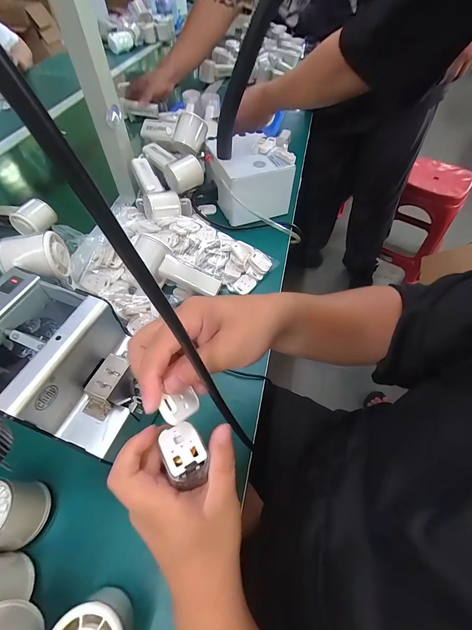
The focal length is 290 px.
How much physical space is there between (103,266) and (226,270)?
21.2 cm

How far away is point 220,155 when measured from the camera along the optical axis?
53.3cm

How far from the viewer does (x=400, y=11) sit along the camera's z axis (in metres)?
0.319

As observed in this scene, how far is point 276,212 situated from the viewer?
579 millimetres

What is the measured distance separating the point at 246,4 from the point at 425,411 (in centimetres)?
116.4

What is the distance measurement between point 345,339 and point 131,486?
24.0cm

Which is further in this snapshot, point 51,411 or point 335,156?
point 335,156

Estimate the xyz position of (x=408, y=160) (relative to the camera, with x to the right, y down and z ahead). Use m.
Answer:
(0.506, -0.453, 0.839)

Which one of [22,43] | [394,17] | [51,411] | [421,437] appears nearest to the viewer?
[421,437]

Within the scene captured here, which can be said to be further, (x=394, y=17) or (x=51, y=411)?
(x=394, y=17)

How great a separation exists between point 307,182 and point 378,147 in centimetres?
23.4

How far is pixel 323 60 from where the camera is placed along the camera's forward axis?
16.19 inches

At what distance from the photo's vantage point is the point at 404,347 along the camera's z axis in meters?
0.306

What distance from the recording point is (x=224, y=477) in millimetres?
205

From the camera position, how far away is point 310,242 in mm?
1376

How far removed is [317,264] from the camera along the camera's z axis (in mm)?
1490

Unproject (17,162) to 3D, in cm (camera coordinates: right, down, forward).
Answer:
(-79.9, -55.9, 104.5)

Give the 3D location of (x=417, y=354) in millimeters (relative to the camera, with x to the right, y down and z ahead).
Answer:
(183, 39, 288)

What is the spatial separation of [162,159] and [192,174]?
0.295 ft

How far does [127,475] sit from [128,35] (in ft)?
5.839

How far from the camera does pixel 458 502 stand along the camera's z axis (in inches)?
6.85

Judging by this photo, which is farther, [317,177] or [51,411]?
[317,177]

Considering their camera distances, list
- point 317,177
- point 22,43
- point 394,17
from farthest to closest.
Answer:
1. point 22,43
2. point 317,177
3. point 394,17
